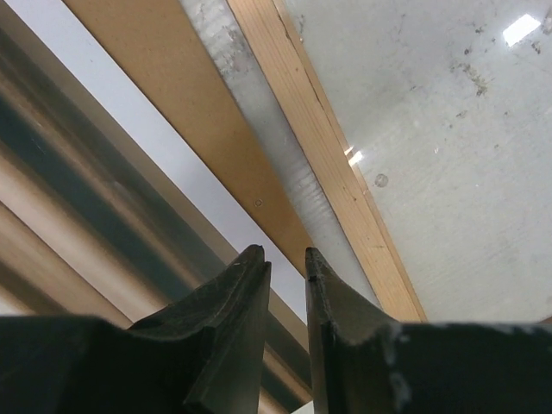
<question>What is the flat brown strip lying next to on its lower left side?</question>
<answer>The flat brown strip is next to a white strip.</answer>
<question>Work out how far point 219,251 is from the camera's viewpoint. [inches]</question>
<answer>7.1</answer>
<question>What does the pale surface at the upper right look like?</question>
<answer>It is a smooth, shiny, greyish-white surface with scuffs and dark marks.</answer>
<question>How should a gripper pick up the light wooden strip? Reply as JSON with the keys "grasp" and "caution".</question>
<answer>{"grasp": "close the fingers across its narrow width", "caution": "avoid scraping the surface beneath it"}</answer>
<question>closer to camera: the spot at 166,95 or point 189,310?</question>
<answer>point 189,310</answer>
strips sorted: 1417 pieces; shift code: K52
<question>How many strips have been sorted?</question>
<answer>1417 pieces have been sorted.</answer>
